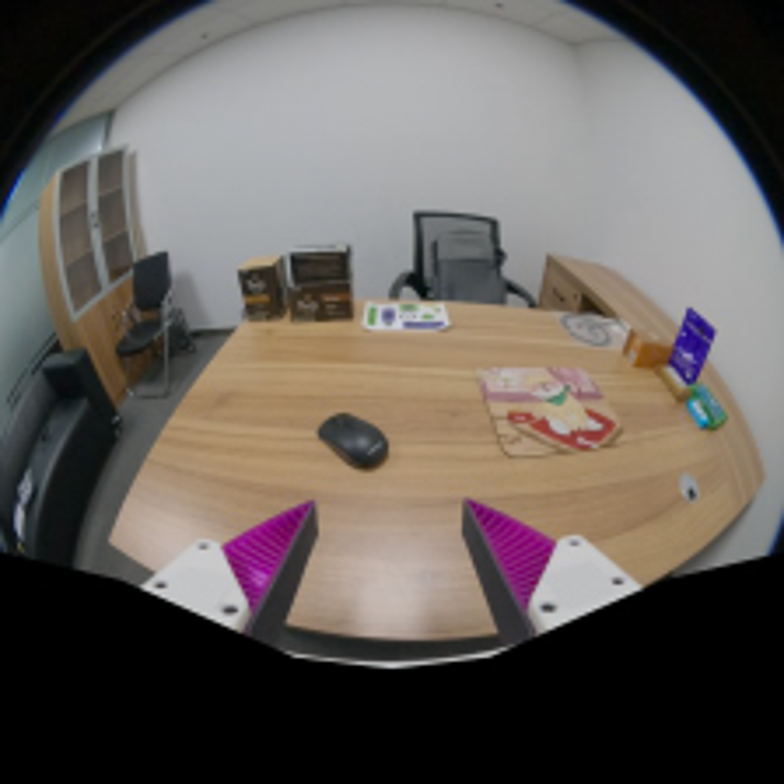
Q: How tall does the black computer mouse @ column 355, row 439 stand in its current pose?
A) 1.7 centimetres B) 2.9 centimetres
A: B
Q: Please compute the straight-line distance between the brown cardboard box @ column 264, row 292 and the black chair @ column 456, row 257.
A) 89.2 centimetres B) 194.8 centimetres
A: A
